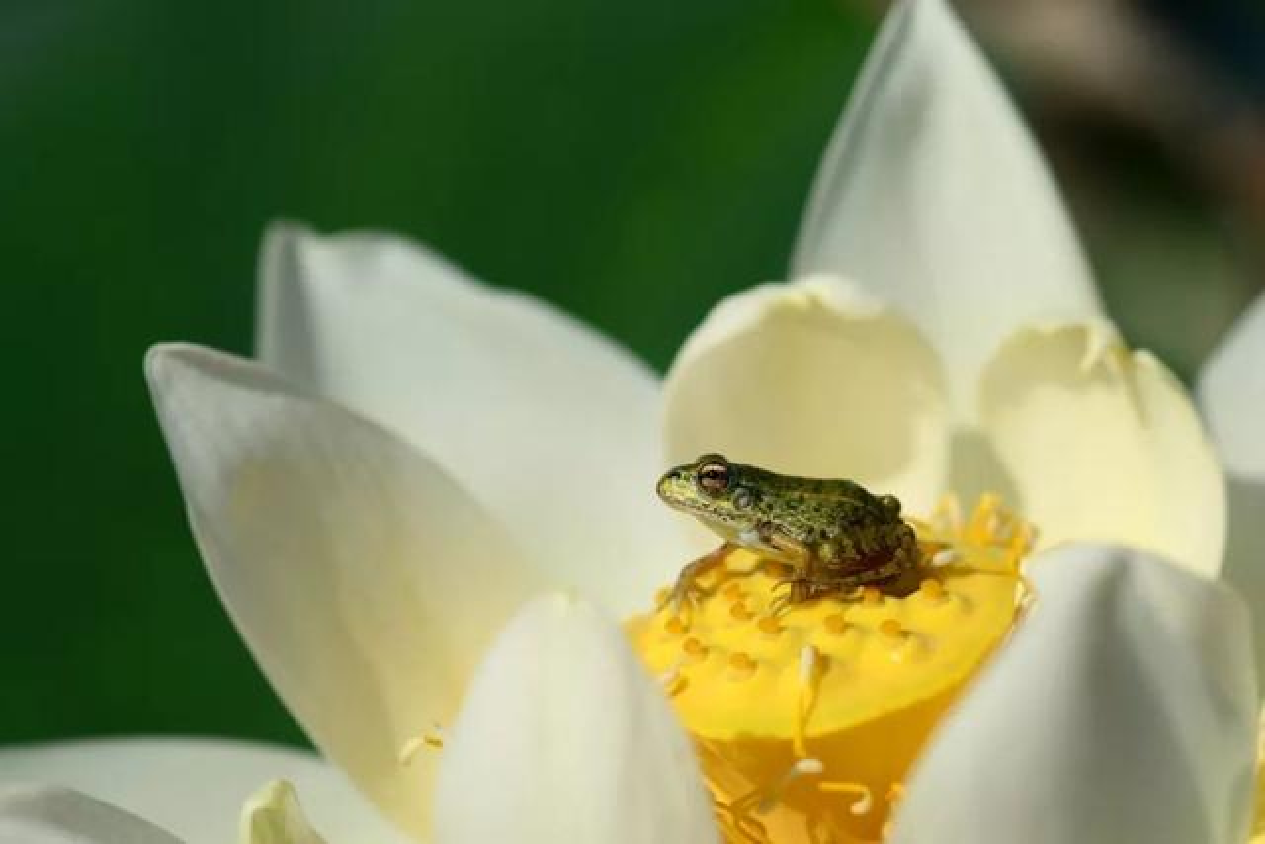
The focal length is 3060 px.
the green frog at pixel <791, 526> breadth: 1 centimeter
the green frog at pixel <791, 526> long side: 2 centimeters
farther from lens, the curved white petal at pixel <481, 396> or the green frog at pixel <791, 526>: the curved white petal
